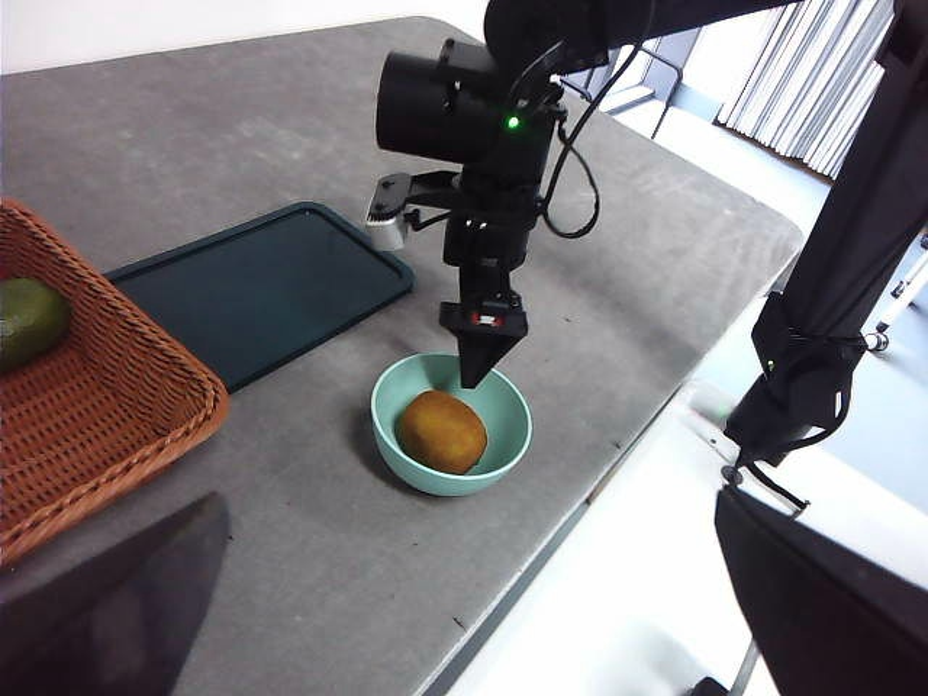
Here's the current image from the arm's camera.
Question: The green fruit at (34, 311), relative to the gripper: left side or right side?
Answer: Should be left.

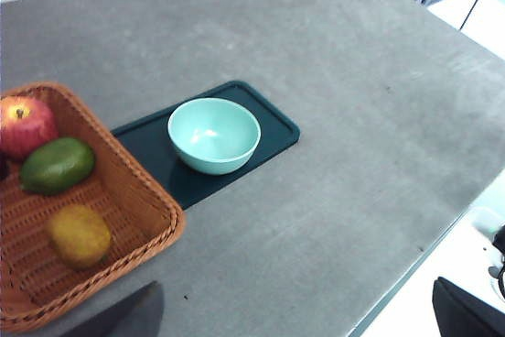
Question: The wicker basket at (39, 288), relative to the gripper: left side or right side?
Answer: Should be left.

